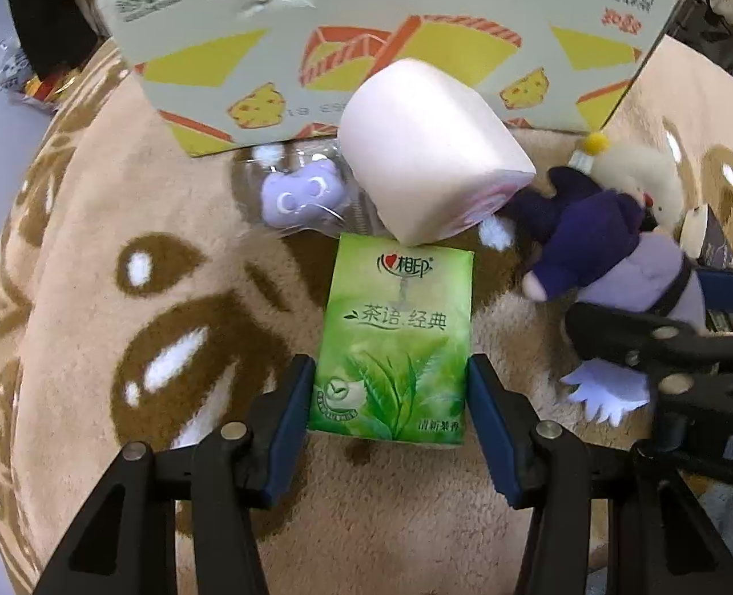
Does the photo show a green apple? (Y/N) N
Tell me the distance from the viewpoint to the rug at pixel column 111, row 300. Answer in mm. 152 mm
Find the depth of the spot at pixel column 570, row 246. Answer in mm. 109 mm
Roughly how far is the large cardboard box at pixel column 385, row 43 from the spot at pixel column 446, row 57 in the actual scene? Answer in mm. 27 mm
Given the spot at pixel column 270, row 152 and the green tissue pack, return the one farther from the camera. the spot at pixel column 270, row 152
